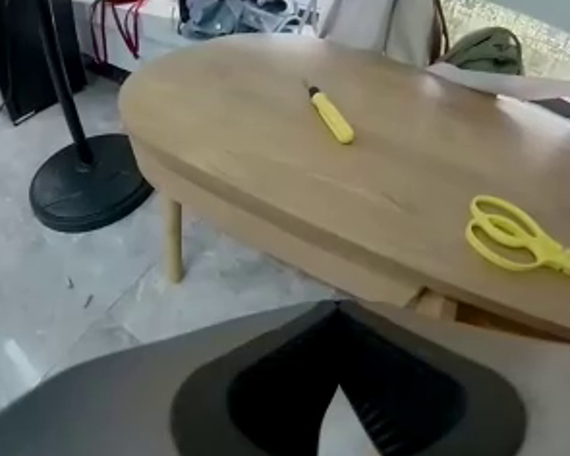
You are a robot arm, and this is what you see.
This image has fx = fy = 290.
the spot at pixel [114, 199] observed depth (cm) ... 76
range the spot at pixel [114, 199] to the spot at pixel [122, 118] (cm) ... 53
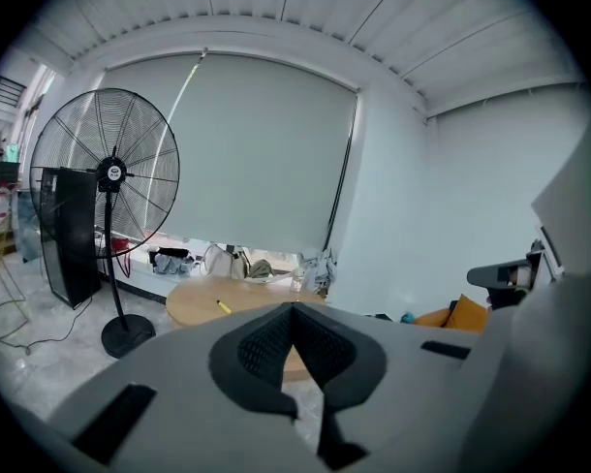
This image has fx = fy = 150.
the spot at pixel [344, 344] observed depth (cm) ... 6
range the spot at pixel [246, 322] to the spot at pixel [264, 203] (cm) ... 124
